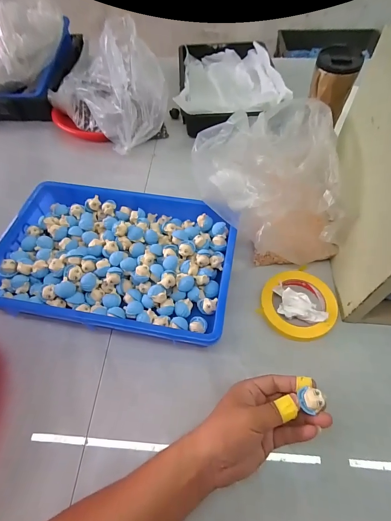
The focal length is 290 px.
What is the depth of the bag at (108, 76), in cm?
64.1
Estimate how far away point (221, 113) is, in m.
0.729
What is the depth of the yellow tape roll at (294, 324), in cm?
45.2
